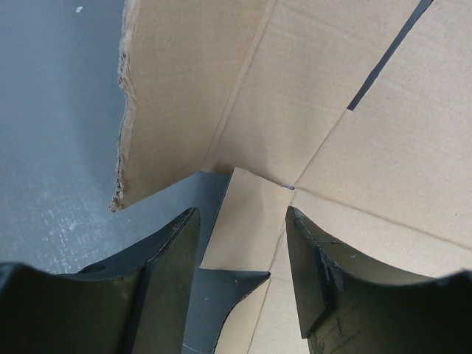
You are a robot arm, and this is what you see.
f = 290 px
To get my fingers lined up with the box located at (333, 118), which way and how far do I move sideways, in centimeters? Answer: right 5.3 cm
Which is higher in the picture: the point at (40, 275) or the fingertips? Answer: the fingertips
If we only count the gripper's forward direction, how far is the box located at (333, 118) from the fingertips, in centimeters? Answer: roughly 5.4 cm
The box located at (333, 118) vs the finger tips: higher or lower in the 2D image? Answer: higher
